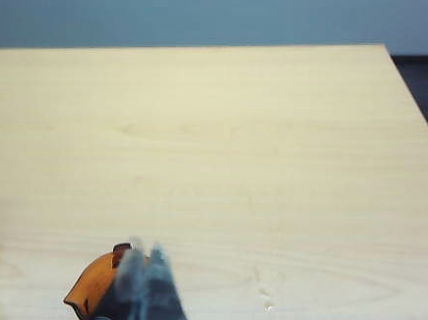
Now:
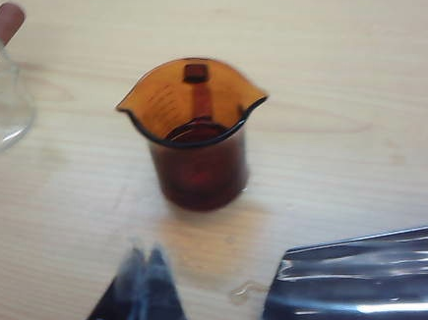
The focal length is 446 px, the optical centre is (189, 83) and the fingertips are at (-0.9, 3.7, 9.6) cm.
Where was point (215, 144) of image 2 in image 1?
out of view
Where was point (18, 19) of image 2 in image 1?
out of view
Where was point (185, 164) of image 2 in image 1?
out of view
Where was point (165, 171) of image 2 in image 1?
out of view
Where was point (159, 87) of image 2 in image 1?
[96, 276]
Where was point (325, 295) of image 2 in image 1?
out of view
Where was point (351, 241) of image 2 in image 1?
out of view
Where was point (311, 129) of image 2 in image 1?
[210, 285]
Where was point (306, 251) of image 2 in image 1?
out of view
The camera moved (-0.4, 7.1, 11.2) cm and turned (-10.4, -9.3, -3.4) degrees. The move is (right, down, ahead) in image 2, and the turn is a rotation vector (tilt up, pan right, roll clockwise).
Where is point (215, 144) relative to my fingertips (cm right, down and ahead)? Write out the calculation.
Same point in image 1: out of view, so can't triangulate
Depth by eye ≈ 19.5 cm
Right of the camera = (x − centre x) × depth / focal length = (215 − 189) × 19.5 / 446 = 1.1 cm
Down from the camera = (y − centre y) × depth / focal length = (144 − 83) × 19.5 / 446 = 2.7 cm
From the fingertips = (right, down, depth) − fingertips = (1.1, 2.7, 19.5) − (-0.9, 3.7, 9.6) = (2.0, -1.0, 9.9) cm
Between the fingers? no
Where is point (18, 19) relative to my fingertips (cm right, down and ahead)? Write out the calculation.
Same point in image 1: out of view, so can't triangulate
Depth by eye ≈ 31.9 cm
Right of the camera = (x − centre x) × depth / focal length = (18 − 189) × 31.9 / 446 = -12.2 cm
Down from the camera = (y − centre y) × depth / focal length = (19 − 83) × 31.9 / 446 = -4.6 cm
From the fingertips = (right, down, depth) − fingertips = (-12.2, -4.6, 31.9) − (-0.9, 3.7, 9.6) = (-11.3, -8.3, 22.3) cm
Between the fingers? no
